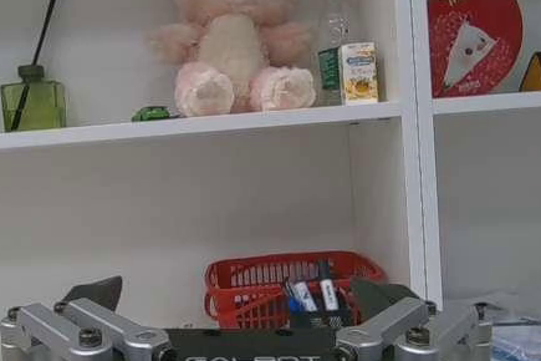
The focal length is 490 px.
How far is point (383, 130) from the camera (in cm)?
65.3
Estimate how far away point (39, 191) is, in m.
0.824
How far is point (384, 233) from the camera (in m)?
0.680
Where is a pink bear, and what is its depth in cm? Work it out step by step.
Position in the image: (236, 49)
Endpoints: (151, 37), (301, 25)
Span in the image = √((301 - 151)² + (37 - 25)²) = 150 px
Actual span ≈ 21.9 cm
Depth = focal length · actual span / span in the image = 490 · 21.9 / 150 = 71.5 cm
